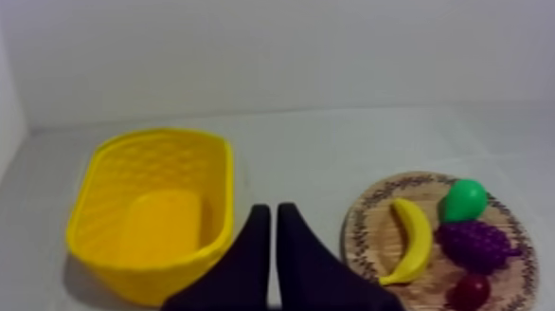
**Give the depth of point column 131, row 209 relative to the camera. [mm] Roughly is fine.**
Approximately 525 mm.

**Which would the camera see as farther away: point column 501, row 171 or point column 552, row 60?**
Point column 552, row 60.

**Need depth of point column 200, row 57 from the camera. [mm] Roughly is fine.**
Approximately 678 mm.

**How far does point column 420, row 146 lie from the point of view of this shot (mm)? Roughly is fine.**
Approximately 710 mm.

